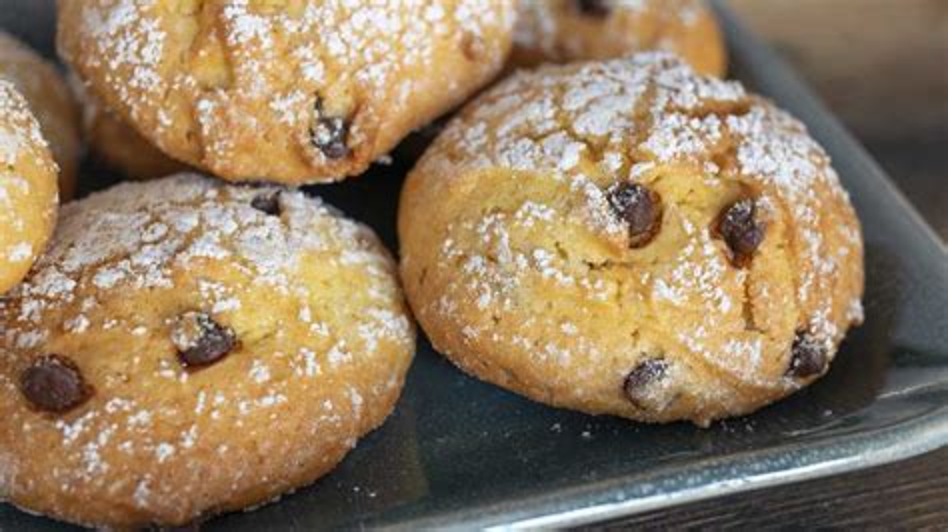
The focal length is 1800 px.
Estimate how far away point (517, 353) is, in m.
0.234
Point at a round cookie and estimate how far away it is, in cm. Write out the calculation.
Location: (631, 243)
Edge pixels: (403, 211), (859, 275)
Apparent size = √((859 - 403)² + (275 - 211)²) = 460 px
True size ≈ 6.1 cm
Distance from the camera = focal length × true size / apparent size = 1800 × 6.1 / 460 = 23.9 cm
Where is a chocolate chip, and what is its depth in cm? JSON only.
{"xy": [55, 385], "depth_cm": 22.1}
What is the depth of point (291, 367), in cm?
22.9
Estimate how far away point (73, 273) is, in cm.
23.4
